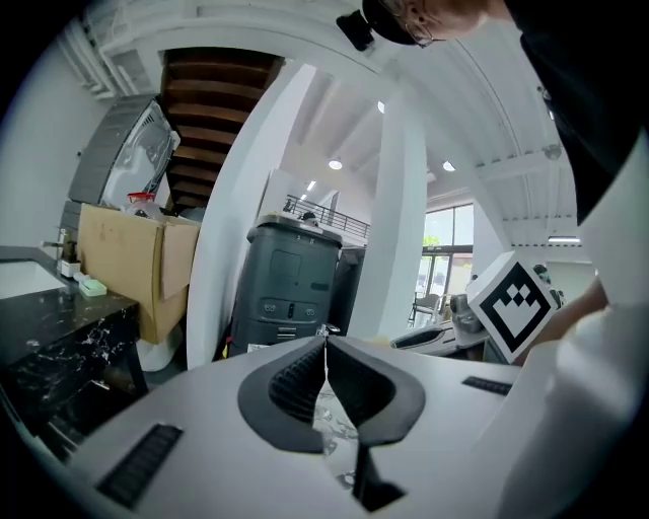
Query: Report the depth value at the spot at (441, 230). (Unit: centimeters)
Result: About 505.5 cm from the camera.
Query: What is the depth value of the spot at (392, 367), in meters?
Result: Somewhere near 0.062 m.
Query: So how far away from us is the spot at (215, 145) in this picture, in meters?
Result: Roughly 1.324 m from the viewpoint.
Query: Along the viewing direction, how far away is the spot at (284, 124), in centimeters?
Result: Looks like 132.7 cm.
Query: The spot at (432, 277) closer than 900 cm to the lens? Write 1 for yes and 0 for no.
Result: 1
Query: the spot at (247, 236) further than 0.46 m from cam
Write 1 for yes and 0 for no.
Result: 1
